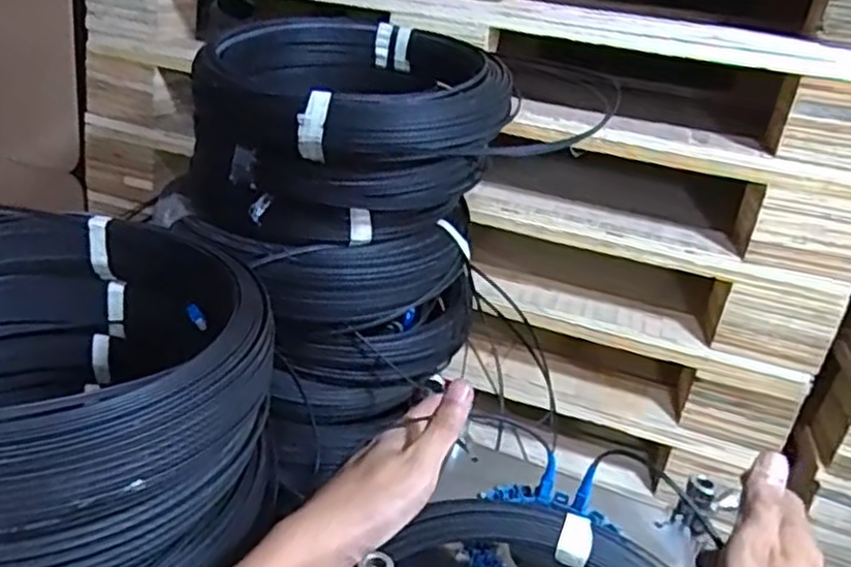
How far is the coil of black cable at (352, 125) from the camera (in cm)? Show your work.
Endpoints: (192, 91), (511, 119)
True size ≈ 32.5 cm
Apparent size = √((511 - 192)² + (119 - 91)²) = 320 px
Focal length ≈ 720 px
Distance = focal length × true size / apparent size = 720 × 32.5 / 320 = 73.1 cm
